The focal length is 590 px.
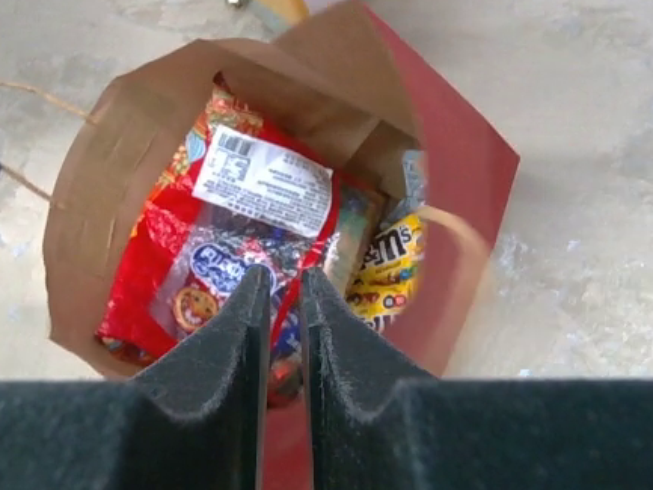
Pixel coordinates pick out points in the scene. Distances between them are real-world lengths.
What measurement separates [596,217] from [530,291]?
84 millimetres

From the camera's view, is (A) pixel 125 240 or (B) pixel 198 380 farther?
(A) pixel 125 240

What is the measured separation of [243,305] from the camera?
0.12 metres

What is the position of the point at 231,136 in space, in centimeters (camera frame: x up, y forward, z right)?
(7.8, 42.1, -6.9)

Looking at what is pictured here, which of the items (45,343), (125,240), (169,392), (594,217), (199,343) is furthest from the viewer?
(45,343)

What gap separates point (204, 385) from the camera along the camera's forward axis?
0.08m

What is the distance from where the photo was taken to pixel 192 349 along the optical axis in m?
0.09

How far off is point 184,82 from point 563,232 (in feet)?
1.10

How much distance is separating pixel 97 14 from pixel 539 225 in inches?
21.53

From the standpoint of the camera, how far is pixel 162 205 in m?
0.43

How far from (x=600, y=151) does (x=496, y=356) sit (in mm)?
198

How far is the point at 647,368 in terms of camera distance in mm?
483

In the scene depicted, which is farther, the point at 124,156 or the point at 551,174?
the point at 551,174

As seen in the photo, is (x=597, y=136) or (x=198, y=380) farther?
(x=597, y=136)

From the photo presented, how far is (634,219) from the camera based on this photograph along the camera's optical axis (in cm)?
50.4

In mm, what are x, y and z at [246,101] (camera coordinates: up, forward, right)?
(103, 420, -58)

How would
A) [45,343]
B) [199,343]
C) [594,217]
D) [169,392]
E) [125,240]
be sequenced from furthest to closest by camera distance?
[45,343] → [594,217] → [125,240] → [199,343] → [169,392]

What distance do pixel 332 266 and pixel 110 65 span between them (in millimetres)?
391

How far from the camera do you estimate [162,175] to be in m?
0.43

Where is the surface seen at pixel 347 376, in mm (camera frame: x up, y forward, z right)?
(-18, 82, 3)

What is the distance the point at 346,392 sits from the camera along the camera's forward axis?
0.239 feet

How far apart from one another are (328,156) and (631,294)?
0.27 meters

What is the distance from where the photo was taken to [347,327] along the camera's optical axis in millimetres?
103
